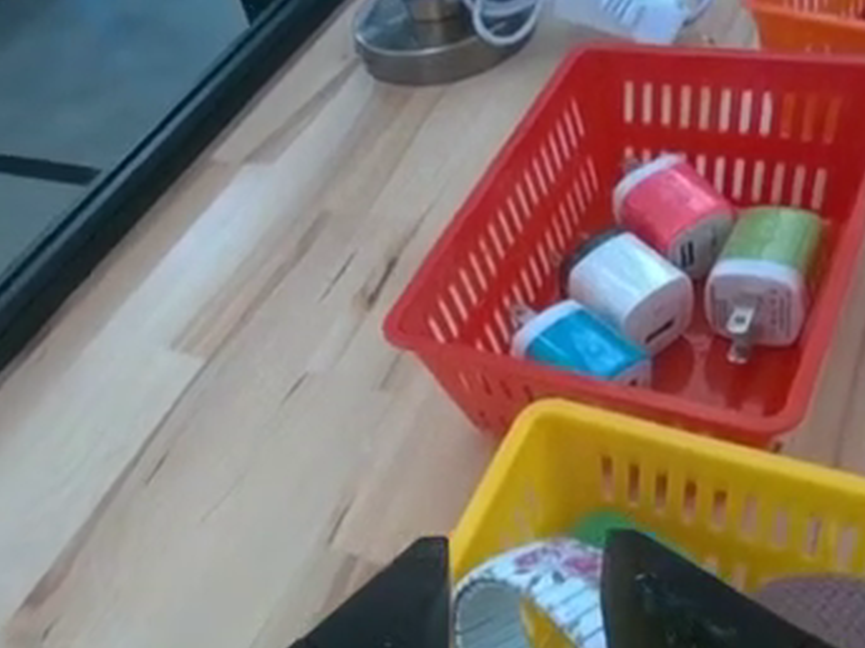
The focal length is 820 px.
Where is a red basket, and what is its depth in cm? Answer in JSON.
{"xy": [783, 119], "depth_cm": 27.6}
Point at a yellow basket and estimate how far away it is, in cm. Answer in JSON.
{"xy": [770, 518], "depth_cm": 18.7}
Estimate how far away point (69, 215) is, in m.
0.376
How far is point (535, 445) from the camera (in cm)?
19.9
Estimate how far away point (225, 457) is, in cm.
29.1
